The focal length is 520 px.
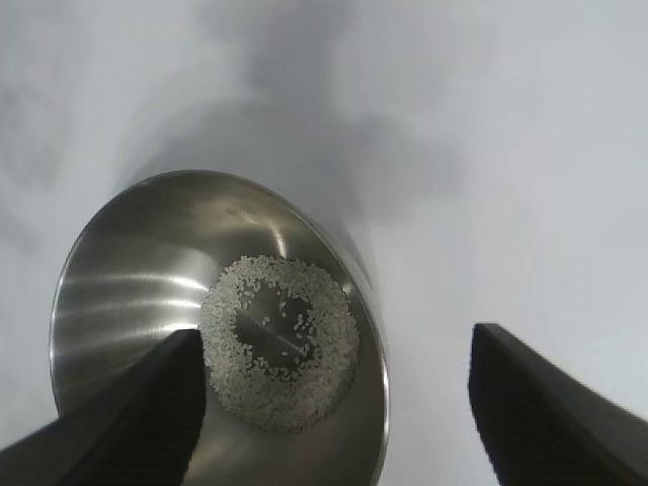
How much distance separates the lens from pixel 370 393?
0.997 ft

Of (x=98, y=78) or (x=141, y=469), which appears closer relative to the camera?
(x=141, y=469)

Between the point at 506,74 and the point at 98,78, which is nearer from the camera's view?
the point at 506,74

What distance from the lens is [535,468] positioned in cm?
9.0

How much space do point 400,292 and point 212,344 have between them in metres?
0.131

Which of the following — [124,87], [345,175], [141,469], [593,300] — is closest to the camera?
[141,469]

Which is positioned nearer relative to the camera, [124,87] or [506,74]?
[506,74]

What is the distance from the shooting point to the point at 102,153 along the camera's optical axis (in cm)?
39.6

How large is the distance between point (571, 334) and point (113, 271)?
25.6 centimetres

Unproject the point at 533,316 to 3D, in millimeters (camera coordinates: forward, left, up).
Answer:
(292, -115, -47)

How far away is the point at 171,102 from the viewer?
0.377m

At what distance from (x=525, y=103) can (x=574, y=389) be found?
9.48 inches

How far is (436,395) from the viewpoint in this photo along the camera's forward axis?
307mm

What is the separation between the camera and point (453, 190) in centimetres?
30.9

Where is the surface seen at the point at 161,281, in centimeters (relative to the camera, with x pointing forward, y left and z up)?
(32.5, 10.4, -3.1)

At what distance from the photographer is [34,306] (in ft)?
1.350

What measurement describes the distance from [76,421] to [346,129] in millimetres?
273

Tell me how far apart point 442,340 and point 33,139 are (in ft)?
1.152

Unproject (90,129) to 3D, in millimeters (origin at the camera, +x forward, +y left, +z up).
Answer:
(400, 181, 78)

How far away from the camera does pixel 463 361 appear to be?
0.995 feet

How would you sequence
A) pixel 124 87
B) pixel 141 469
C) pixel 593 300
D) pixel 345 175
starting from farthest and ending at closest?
pixel 124 87, pixel 345 175, pixel 593 300, pixel 141 469

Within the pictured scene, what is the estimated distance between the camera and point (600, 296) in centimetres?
28.1

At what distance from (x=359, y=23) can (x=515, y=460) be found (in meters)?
0.293
